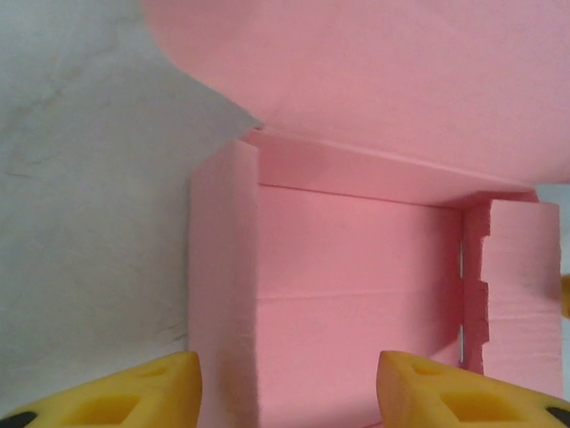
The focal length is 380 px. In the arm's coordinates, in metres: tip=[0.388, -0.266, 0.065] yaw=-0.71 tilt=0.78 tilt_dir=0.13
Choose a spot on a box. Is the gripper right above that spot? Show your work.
Box: at (358, 287)
Spot straight below the gripper: (219, 344)
Error right in the image ≈ 0.063 m
Error up in the image ≈ 0.017 m
Image right, in the arm's axes = (cos(yaw), sin(yaw)) = (cos(-0.71), sin(-0.71)) = (0.758, -0.652)
Image up, in the arm's axes = (-sin(yaw), cos(yaw)) = (0.652, 0.758)
Move = error right · image right + error up · image up = 0.063 · (0.758, -0.652) + 0.017 · (0.652, 0.758) = (0.059, -0.028) m
Goal = tip + move = (0.388, -0.266) + (0.059, -0.028) = (0.447, -0.294) m
Length of the move = √(0.059² + (-0.028)²) = 0.065 m
Lined up (within 0.02 m)? 0.065 ≥ 0.02, so no
